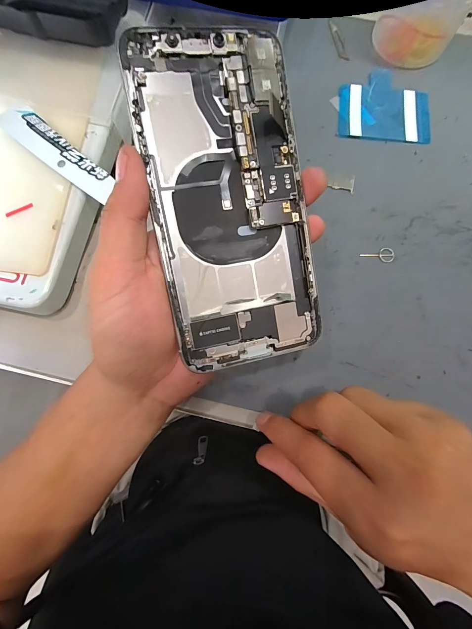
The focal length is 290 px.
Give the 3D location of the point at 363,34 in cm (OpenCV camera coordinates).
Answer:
(11.3, -24.8, 25.8)

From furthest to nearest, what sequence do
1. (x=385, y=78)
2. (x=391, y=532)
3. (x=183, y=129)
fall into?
(x=385, y=78), (x=183, y=129), (x=391, y=532)

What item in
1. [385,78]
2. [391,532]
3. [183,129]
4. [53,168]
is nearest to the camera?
[391,532]

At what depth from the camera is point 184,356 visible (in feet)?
0.462

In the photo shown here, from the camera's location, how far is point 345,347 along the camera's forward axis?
20.0 cm

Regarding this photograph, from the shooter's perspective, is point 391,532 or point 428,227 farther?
point 428,227

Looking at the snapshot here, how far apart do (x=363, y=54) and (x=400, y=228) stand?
16.6 cm

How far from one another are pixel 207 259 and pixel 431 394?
169mm

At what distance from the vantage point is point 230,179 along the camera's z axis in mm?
143

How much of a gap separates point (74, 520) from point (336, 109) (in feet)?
1.177

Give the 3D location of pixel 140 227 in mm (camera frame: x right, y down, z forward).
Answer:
(-42, -39, 129)

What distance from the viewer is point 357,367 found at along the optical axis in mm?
196

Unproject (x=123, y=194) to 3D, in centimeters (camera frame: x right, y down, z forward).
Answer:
(-4.7, -5.0, 12.2)

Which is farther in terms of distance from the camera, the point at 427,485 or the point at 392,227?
the point at 392,227

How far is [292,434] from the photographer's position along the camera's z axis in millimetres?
153

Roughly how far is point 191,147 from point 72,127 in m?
0.136

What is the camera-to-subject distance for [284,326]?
152 mm

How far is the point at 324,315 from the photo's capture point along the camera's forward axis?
0.203 m

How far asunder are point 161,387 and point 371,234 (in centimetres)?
18.3

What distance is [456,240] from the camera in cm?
21.5

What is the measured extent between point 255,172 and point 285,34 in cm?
20.9

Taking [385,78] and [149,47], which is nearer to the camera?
[149,47]

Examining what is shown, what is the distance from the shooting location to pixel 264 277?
152mm
